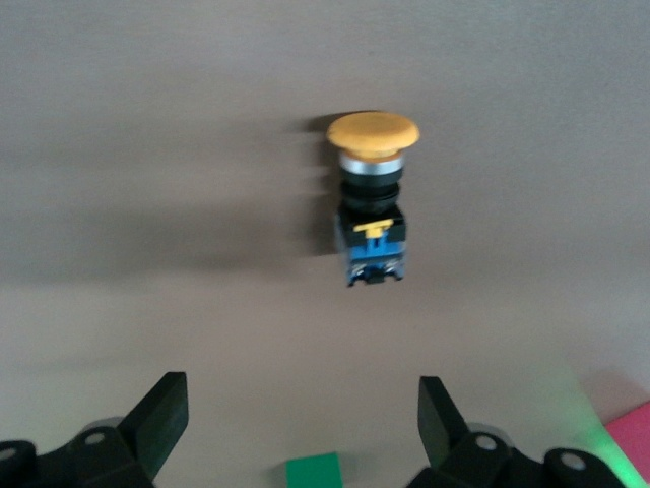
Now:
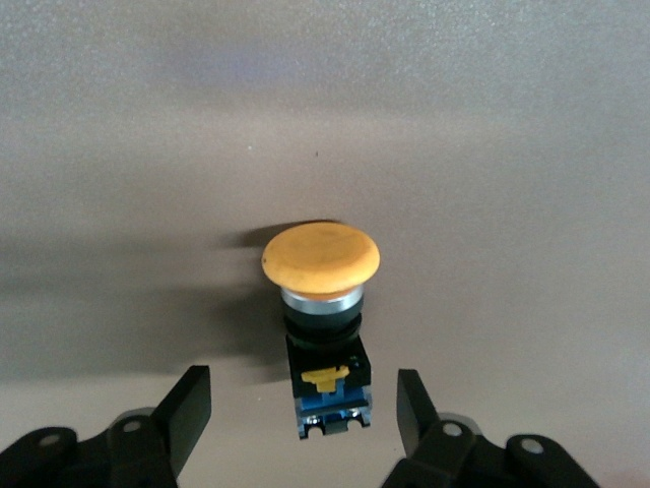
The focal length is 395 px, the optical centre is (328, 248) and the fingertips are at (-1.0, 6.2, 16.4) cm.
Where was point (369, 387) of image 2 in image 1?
[404, 244]
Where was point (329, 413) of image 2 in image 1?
[372, 264]
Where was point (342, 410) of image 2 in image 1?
[382, 262]
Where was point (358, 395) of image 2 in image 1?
[395, 251]
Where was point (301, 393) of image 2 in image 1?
[352, 244]
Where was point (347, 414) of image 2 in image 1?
[385, 269]
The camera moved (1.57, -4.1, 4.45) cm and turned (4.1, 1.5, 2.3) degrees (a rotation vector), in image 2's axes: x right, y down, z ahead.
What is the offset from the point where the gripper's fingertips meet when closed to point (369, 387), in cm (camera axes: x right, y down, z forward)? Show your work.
In image 1: (404, 244)
Lens distortion: small
With the camera's turn undone = (404, 244) rotated by (-4.1, -1.5, -2.3) degrees = (394, 269)
Parallax in y = 269 − 387 = -118 px
Pixels from centre = 269 − 248 = 21 px
Depth = (focal length × move down − pixels from centre × move ahead) ÷ parallax = (395 × (-4.1) − 21 × 4.45) ÷ (-118) = (-1619.5 − 93.45) ÷ (-118) = -1712.95 ÷ (-118) = 14.5 cm
Right of the camera = (x − centre x) × depth ÷ focal length = (369 − 328) × 14.5 ÷ 395 = 1.5 cm
Down from the camera = (y − centre y) × depth ÷ focal length = (387 − 248) × 14.5 ÷ 395 = 5.1 cm
Offset = (right, down, depth) − fingertips = (1.5, 5.1, 14.5) − (-1.0, 6.2, 16.4) = (2.5, -1.1, -1.9) cm
Between the fingers? maybe
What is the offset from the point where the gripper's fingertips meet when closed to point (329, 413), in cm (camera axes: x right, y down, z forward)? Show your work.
In image 1: (372, 264)
Lens distortion: small
With the camera's turn undone = (372, 264) rotated by (-4.1, -1.5, -2.3) degrees = (363, 291)
Parallax in y = 291 − 413 = -122 px
Pixels from centre = 291 − 248 = 43 px
Depth = (focal length × move down − pixels from centre × move ahead) ÷ parallax = (395 × (-4.1) − 43 × 4.45) ÷ (-122) = (-1619.5 − 191.35) ÷ (-122) = -1810.85 ÷ (-122) = 14.8 cm
Right of the camera = (x − centre x) × depth ÷ focal length = (329 − 328) × 14.8 ÷ 395 = 0.0 cm
Down from the camera = (y − centre y) × depth ÷ focal length = (413 − 248) × 14.8 ÷ 395 = 6.2 cm
Offset = (right, down, depth) − fingertips = (0.0, 6.2, 14.8) − (-1.0, 6.2, 16.4) = (1.0, 0.0, -1.6) cm
Between the fingers? yes
